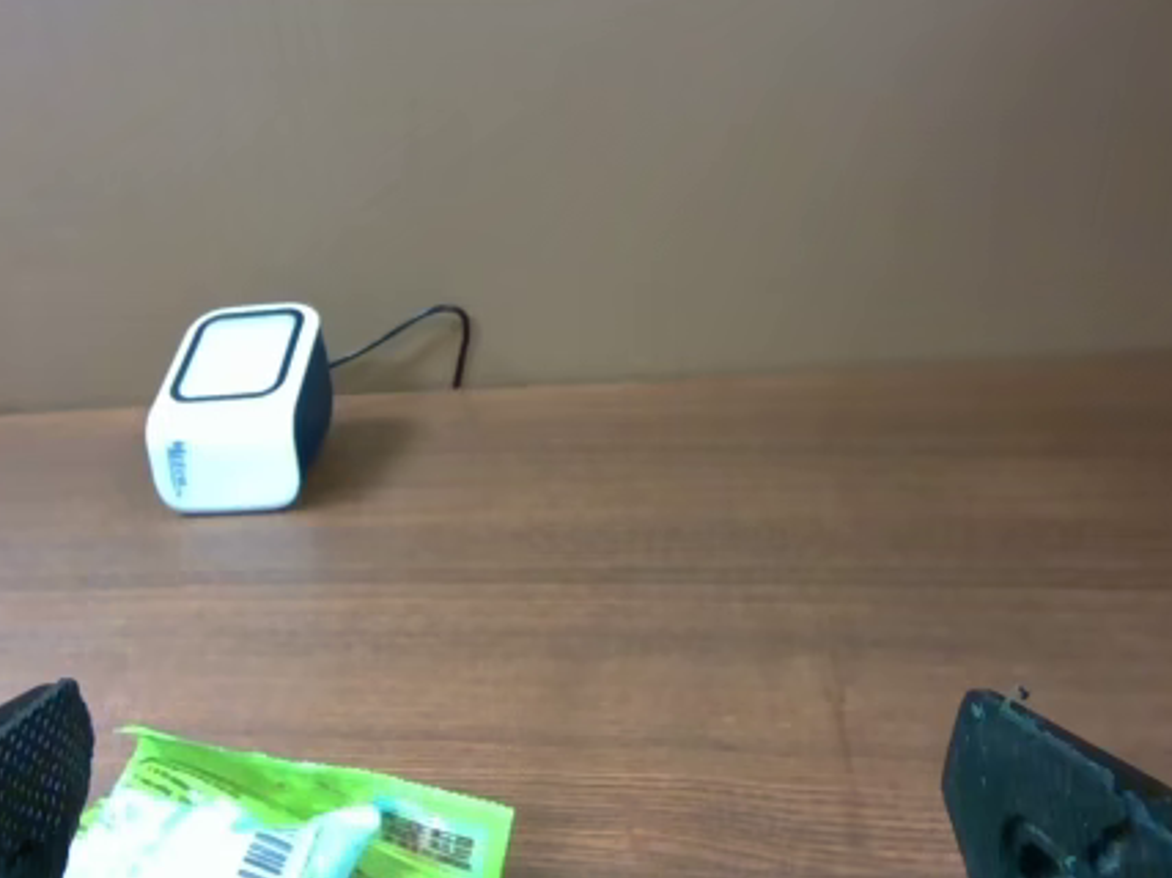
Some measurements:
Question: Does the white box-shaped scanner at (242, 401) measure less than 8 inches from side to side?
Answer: yes

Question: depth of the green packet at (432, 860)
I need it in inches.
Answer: about 10.4 inches

